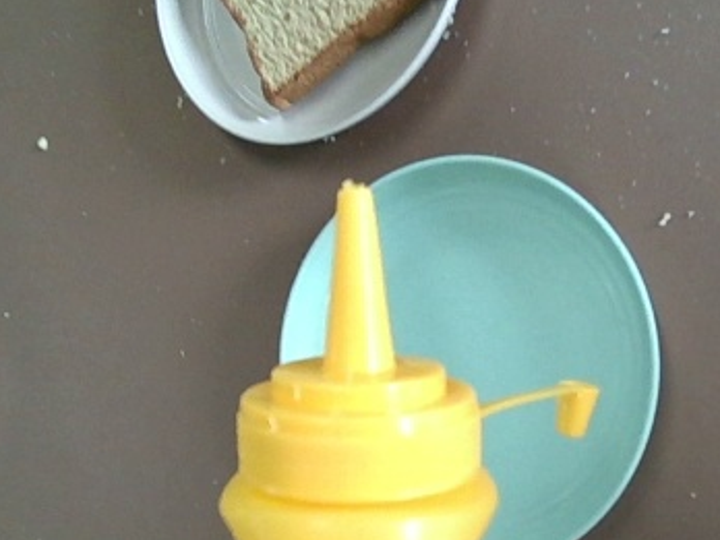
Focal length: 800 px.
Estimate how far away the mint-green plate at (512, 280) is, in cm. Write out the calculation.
Physical size ≈ 17.8 cm
Edges: (466, 155), (590, 528)
Size in the image = √((590 - 466)² + (528 - 155)²) = 393 px
Distance from the camera = focal length × physical size / size in the image = 800 × 17.8 / 393 = 36.2 cm
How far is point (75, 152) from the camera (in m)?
0.527
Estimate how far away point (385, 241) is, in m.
0.412
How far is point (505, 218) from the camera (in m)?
0.379
